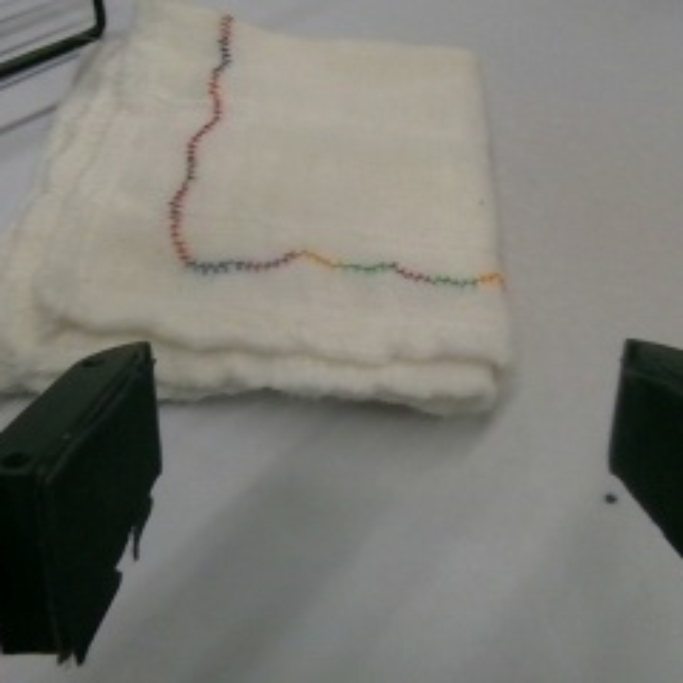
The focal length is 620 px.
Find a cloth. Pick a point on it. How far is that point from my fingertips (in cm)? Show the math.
Where the fingertips would meet: at (372, 382), depth ≈ 11.4 cm
Cloth: at (314, 183), depth ≈ 18.2 cm
Forward = object depth - fingertip depth = 18.2 - 11.4 = 6.8 cm
Right of the fingertips ≈ -1.1 cm
Down from the fingertips ≈ -5.4 cm
Total distance = √(forward² + right² + down²) = √(6.8² + (-1.1)² + (-5.4)²) = 8.8 cm
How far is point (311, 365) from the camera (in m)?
0.150
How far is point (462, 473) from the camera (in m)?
0.153
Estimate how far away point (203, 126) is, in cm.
19.3
